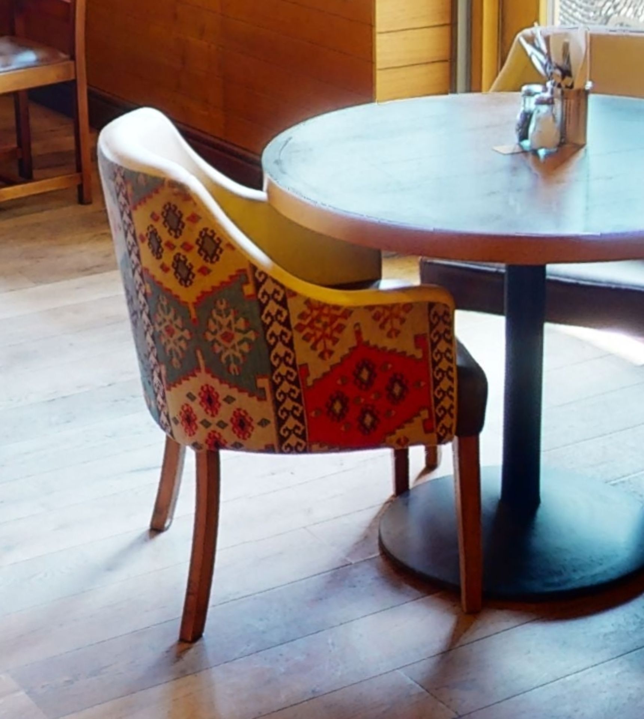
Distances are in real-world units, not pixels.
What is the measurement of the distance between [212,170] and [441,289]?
2.11 feet

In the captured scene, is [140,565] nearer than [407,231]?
No

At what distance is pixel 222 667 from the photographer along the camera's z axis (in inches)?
84.6

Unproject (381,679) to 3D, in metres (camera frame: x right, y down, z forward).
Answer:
(0.09, 0.50, 2.11)

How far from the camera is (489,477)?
2646 mm

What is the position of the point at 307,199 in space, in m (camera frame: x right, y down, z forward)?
(-0.02, -0.25, 2.11)

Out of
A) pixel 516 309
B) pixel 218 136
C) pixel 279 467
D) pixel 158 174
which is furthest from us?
pixel 218 136

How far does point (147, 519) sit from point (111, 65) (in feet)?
10.3

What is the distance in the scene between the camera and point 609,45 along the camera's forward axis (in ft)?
9.45

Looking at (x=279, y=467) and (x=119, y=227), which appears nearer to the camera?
(x=119, y=227)

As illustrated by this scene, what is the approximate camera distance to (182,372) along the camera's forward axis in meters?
2.10

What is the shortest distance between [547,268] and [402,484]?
51 centimetres

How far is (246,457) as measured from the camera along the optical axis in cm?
284

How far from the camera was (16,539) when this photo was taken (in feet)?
8.37

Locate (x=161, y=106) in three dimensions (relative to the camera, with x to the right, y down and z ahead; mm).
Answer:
(-594, -939, 5020)

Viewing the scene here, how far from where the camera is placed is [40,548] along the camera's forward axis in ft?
8.25

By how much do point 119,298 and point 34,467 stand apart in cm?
99

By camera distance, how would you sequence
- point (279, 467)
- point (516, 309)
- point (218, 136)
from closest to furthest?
point (516, 309)
point (279, 467)
point (218, 136)

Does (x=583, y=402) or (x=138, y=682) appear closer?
(x=138, y=682)

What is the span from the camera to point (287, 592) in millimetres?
2352

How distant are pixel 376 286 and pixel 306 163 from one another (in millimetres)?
323

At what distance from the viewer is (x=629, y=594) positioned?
2312 millimetres

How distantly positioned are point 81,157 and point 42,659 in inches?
102
